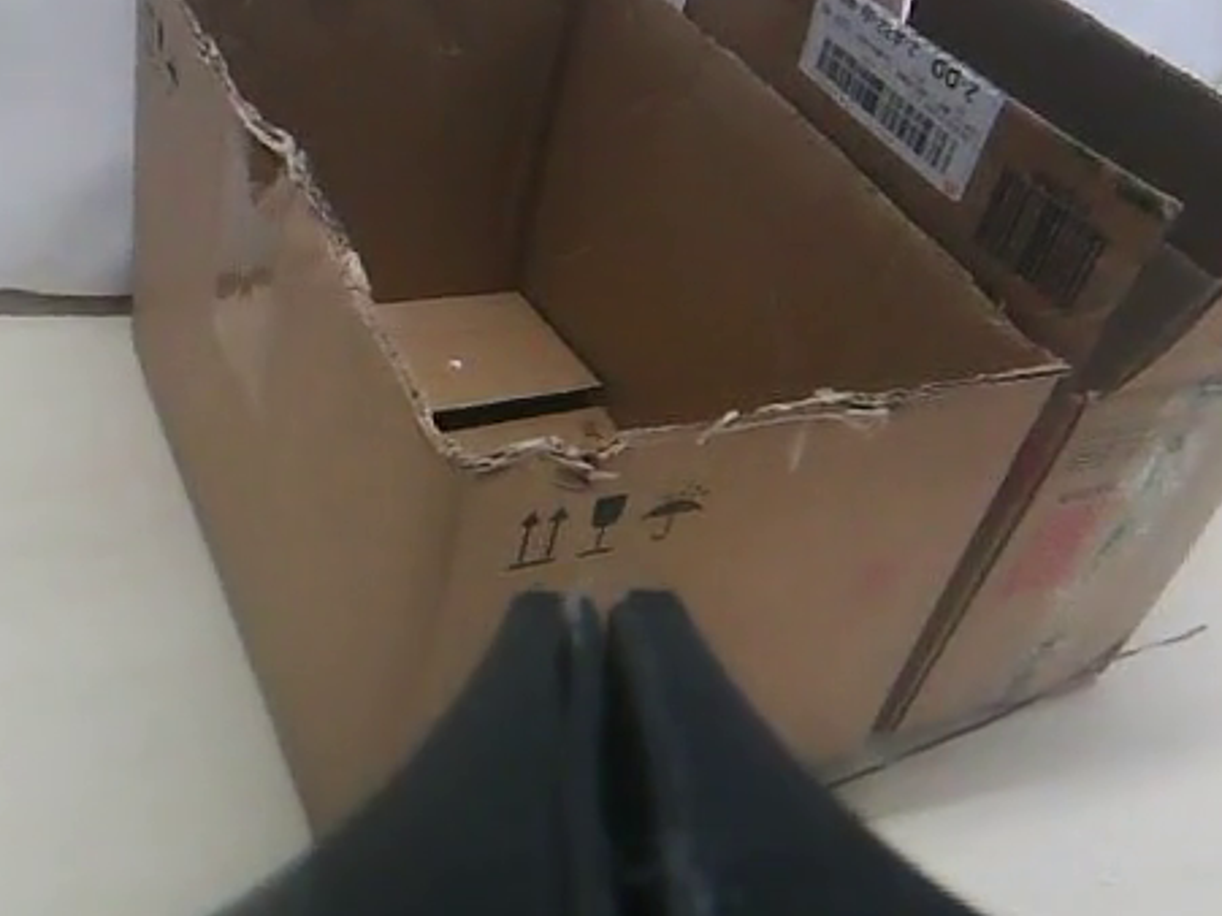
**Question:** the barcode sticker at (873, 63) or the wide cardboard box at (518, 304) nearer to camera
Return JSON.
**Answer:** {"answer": "barcode sticker"}

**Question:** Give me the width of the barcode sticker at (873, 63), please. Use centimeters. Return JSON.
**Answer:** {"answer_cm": 3.8}

